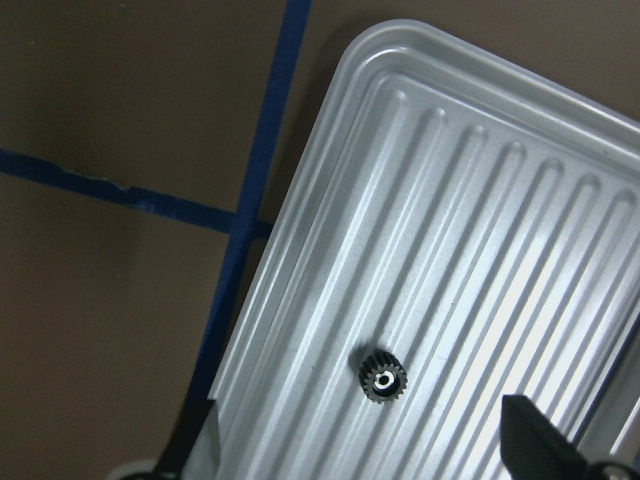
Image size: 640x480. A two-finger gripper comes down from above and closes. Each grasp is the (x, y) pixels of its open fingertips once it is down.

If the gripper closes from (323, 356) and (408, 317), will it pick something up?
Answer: No

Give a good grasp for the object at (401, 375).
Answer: [[338, 390], [423, 355]]

